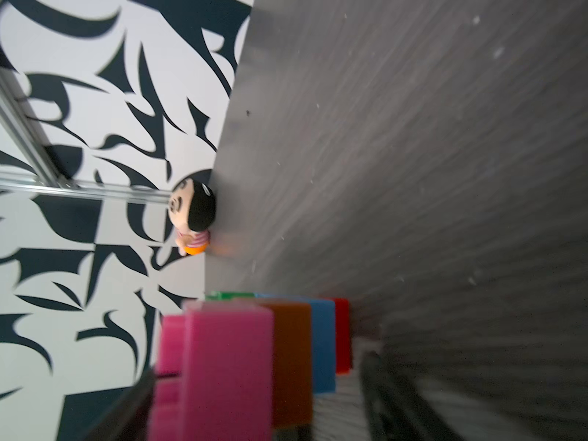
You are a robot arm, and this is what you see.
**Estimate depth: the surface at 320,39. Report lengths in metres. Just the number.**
0.169

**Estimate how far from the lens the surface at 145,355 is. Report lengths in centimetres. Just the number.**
58.4

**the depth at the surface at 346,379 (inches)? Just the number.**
4.8

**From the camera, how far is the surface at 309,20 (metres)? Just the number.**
0.186

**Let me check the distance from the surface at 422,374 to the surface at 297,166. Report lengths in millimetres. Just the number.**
140

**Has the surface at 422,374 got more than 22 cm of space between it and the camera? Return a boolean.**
False

